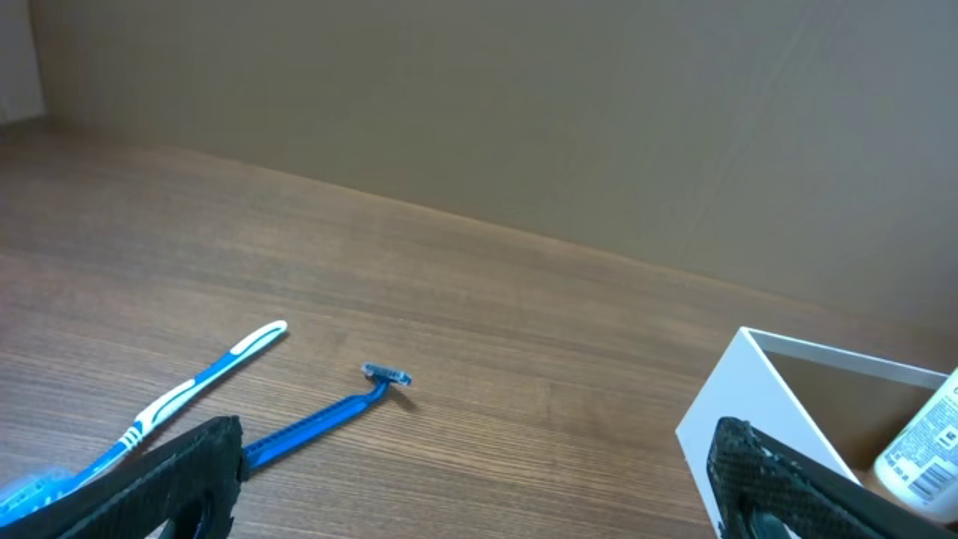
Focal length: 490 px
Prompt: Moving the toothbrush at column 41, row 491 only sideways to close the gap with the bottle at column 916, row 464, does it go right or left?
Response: right

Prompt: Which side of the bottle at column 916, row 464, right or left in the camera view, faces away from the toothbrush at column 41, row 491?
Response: right

